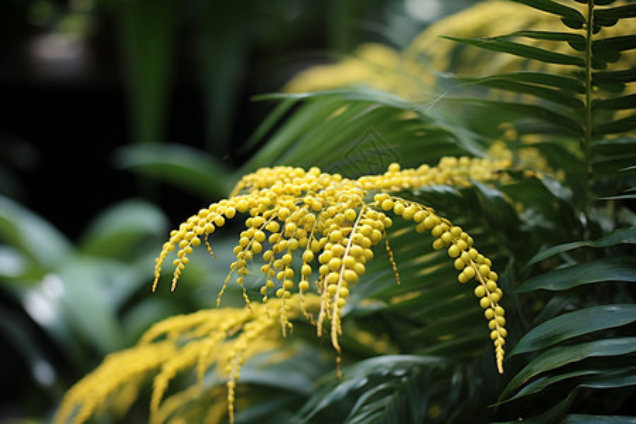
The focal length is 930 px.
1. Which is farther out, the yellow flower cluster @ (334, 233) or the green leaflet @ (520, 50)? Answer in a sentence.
The green leaflet is more distant.
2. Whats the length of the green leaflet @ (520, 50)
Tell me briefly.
Around 3.4 inches, longest side.
